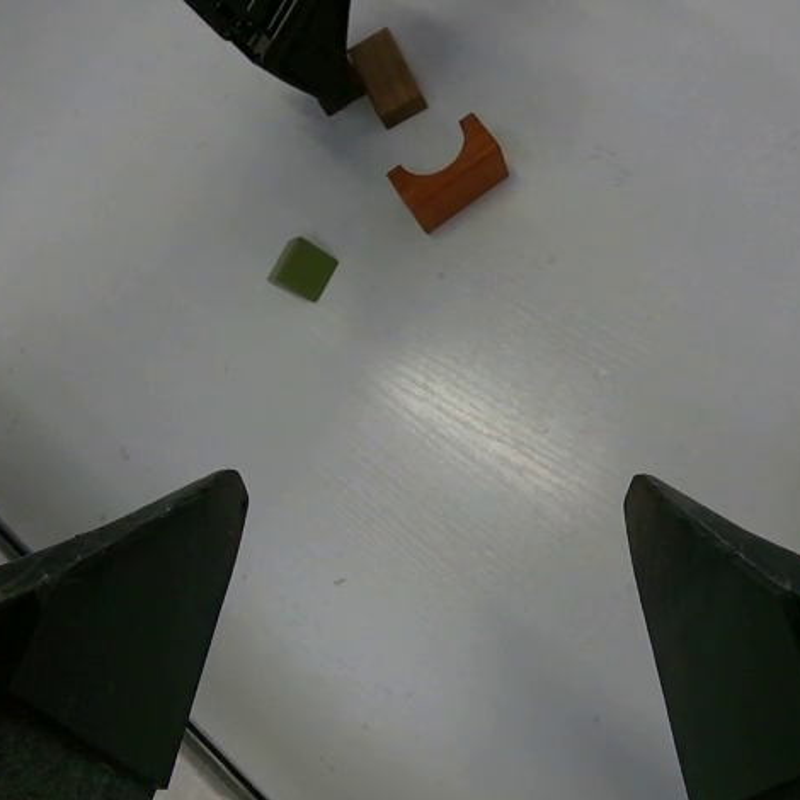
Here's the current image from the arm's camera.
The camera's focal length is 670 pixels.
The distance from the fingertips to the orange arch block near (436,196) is 25.9cm.
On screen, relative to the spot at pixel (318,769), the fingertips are higher.
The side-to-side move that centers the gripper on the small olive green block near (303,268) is 8.7cm to the left.
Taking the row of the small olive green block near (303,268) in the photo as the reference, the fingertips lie below it.
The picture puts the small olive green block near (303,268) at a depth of 39.5cm.
